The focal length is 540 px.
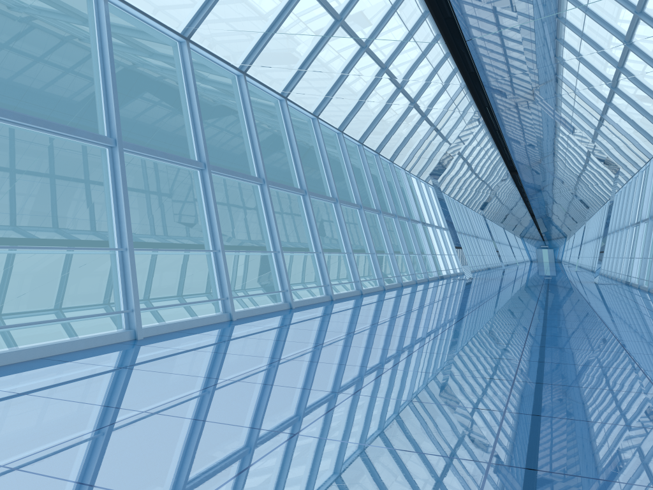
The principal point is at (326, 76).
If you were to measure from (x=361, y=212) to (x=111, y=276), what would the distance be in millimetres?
35932

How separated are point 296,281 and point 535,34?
27480mm

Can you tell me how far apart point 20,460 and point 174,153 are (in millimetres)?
43840

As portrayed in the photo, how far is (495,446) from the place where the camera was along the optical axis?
2.79 m

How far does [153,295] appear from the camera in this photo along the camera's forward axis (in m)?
41.0

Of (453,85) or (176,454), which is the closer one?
(176,454)

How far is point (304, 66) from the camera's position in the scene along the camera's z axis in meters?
9.68

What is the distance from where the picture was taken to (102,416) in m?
3.17

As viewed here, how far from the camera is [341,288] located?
28975mm

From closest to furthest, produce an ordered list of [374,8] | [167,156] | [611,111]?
[374,8] → [167,156] → [611,111]

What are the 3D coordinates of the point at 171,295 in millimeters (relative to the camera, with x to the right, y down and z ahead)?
(-11416, 16163, 39858)

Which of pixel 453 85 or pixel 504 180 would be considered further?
pixel 504 180

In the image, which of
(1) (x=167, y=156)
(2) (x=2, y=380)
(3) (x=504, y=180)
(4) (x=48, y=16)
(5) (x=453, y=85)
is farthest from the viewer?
(4) (x=48, y=16)

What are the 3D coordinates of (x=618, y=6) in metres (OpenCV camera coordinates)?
(3.65, -0.88, 6.74)

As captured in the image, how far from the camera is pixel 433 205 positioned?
23201mm

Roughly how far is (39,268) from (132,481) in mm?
52979

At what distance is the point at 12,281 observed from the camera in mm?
47277

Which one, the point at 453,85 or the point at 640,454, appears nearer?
the point at 640,454

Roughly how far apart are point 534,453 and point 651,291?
15.9 meters

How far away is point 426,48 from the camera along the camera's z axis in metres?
7.40

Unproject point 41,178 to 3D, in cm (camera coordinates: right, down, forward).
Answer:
(-2633, 943, 4981)

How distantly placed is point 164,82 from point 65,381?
46434 millimetres

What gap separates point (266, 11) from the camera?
7.24m
